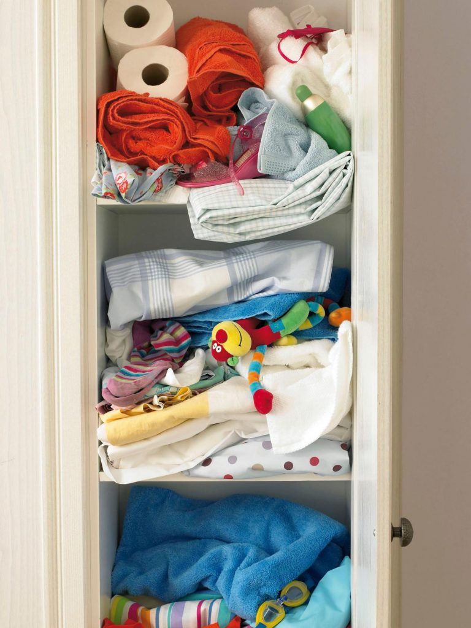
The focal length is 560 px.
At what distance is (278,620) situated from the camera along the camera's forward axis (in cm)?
108

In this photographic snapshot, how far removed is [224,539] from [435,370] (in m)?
0.63

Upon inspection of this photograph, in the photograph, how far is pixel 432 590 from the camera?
138 centimetres

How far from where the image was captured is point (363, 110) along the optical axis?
0.92 metres

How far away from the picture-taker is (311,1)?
1255 millimetres

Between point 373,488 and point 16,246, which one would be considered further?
point 16,246

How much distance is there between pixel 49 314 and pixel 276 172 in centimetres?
49

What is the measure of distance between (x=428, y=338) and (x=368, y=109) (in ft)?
2.16

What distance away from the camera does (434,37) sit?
1.28 meters

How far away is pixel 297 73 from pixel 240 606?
1.03 meters

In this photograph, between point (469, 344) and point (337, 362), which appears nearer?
point (337, 362)

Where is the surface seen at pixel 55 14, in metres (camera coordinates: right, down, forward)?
(-0.32, -0.53, 0.98)

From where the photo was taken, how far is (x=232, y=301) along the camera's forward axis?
1.12m

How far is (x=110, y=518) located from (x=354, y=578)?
518mm

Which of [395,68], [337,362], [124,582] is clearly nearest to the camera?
[395,68]

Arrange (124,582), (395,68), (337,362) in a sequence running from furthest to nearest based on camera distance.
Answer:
1. (124,582)
2. (337,362)
3. (395,68)

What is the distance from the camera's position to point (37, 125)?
993mm

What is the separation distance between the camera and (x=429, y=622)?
1.39 meters

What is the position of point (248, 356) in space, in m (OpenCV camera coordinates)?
(0.02, 0.08, 1.10)

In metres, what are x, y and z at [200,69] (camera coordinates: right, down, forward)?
(-0.07, -0.46, 1.05)

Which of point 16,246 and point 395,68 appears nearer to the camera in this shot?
point 395,68

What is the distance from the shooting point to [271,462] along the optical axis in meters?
1.05

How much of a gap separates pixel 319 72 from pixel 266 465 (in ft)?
2.51
